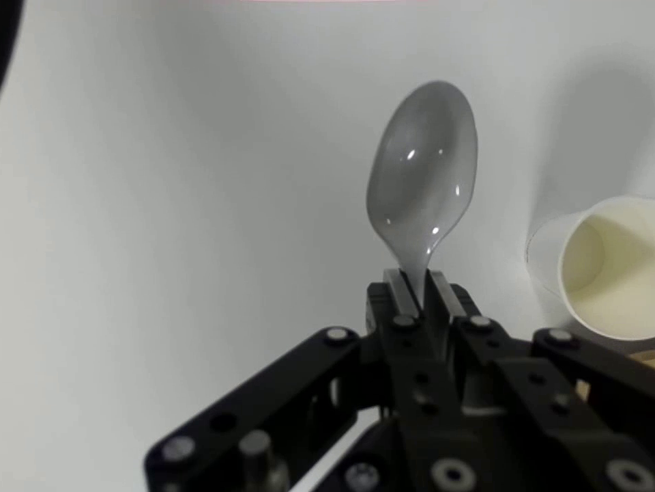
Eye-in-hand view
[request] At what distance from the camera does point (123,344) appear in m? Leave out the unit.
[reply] 0.369
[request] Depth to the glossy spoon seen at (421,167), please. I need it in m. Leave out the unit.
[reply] 0.168
